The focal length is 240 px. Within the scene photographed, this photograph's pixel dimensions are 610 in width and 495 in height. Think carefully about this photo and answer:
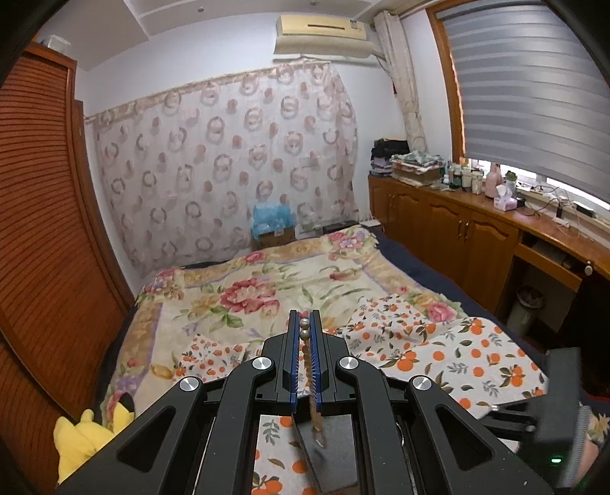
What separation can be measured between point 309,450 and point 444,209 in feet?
5.142

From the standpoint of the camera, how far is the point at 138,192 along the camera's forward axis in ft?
5.089

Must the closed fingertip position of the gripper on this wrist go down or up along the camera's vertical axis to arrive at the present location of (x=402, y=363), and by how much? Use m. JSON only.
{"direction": "down", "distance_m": 0.133}

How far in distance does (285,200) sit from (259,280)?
1.066m

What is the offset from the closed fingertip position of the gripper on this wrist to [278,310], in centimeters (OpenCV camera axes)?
(-10.6, 17.5, 79.9)

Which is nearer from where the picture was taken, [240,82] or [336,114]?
[240,82]

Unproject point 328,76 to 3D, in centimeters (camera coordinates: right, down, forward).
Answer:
(20.9, -161.0, 160.3)

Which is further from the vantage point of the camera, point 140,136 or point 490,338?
point 140,136

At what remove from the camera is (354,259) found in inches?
48.05

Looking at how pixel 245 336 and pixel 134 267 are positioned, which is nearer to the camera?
pixel 245 336

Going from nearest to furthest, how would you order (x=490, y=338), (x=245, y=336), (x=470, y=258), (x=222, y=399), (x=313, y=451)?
(x=222, y=399), (x=313, y=451), (x=490, y=338), (x=245, y=336), (x=470, y=258)

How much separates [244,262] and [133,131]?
1507 millimetres

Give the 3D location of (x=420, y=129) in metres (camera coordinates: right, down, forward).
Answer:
(1.015, -1.141, 1.650)

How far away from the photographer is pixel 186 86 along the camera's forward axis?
1332 mm

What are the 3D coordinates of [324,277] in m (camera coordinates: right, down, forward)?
(0.091, 0.086, 1.100)

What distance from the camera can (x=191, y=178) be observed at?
168.2cm

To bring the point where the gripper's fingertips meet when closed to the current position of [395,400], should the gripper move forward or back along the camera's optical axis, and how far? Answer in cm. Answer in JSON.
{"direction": "back", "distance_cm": 6.7}

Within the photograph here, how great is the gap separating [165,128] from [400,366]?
82.10 inches

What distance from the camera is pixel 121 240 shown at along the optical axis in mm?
1639

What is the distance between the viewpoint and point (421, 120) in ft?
5.411

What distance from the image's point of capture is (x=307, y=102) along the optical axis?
168.0cm

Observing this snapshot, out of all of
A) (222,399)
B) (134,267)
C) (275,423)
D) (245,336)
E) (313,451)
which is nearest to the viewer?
(222,399)

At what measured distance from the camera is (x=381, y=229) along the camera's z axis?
216.4 cm

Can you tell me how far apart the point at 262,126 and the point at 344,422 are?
6.510 feet

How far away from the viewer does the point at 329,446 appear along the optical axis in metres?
0.227

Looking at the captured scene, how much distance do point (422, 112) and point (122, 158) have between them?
8.588 feet

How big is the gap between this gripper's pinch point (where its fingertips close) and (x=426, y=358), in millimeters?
307
